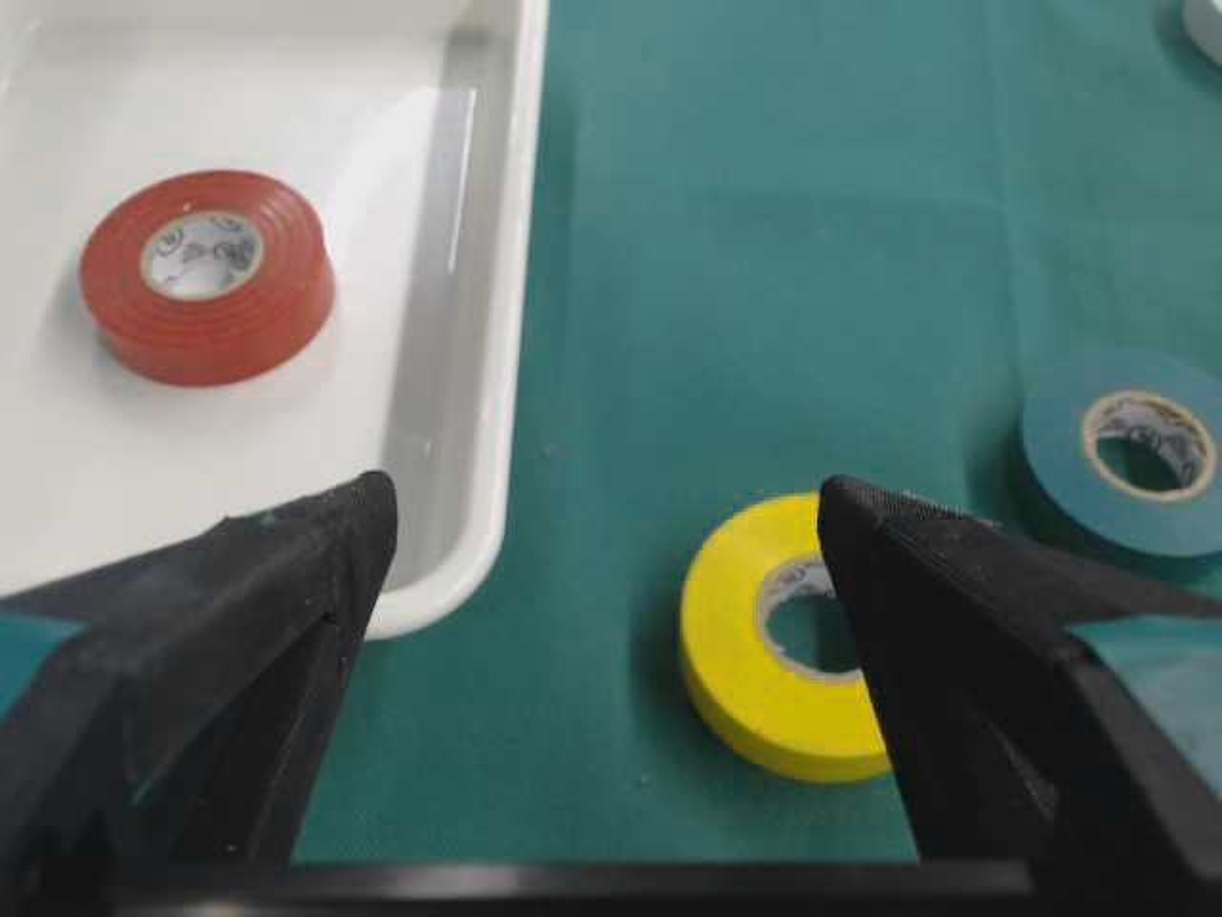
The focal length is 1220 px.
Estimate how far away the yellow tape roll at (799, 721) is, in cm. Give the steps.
True size ~ 7.0 cm
Opposite edges: (732, 519), (803, 781)
Size in the image = sqrt((803 - 732)**2 + (781 - 519)**2) = 271 px
Distance = focal length * true size / size in the image = 1220 * 7.0 / 271 = 31.5 cm
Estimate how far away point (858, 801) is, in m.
0.30
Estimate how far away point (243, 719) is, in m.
0.13
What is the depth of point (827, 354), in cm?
38.3
